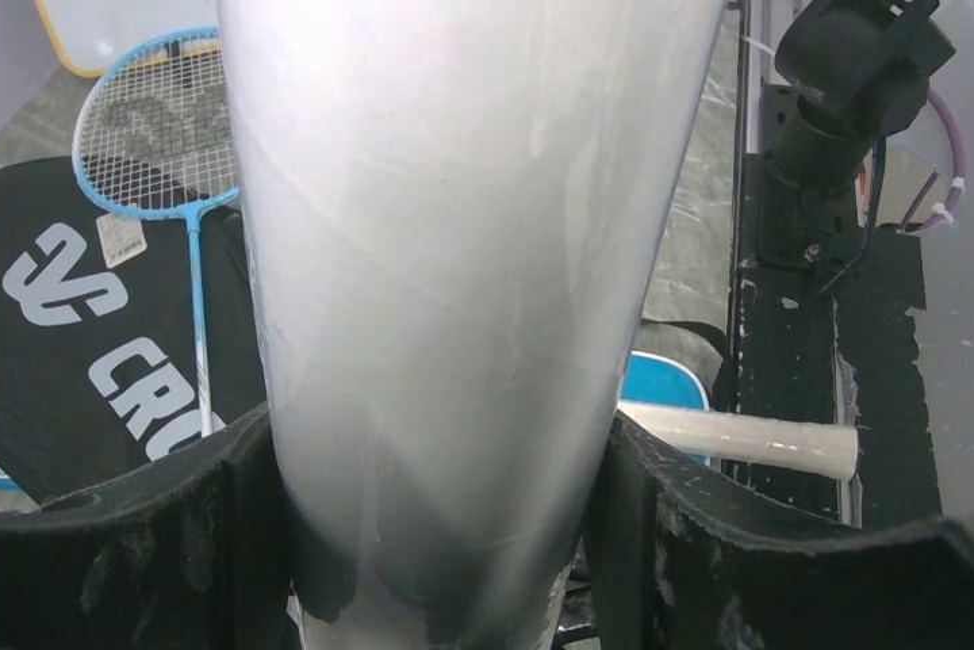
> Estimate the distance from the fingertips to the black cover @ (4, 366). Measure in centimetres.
41.0 cm
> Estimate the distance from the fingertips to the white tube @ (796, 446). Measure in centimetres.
25.7 cm
